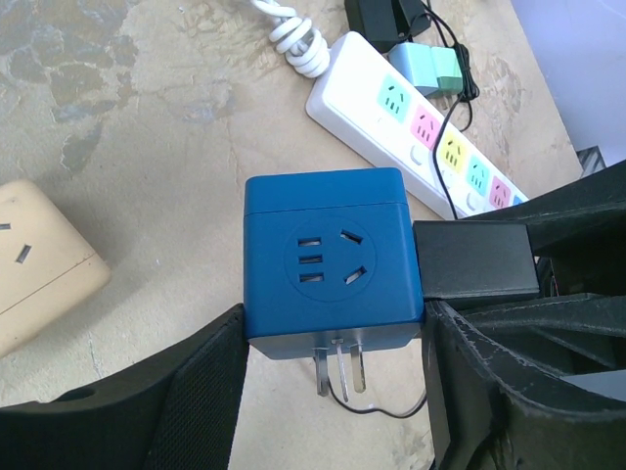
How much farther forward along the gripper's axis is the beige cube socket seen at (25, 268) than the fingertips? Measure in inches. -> Still 1.0 in.
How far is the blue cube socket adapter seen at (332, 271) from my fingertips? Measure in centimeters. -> roughly 1.7 cm
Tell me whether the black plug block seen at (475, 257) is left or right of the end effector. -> The answer is right.
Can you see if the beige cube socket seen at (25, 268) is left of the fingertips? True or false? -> True
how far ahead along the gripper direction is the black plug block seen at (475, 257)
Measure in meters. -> 0.017 m along the approach axis.
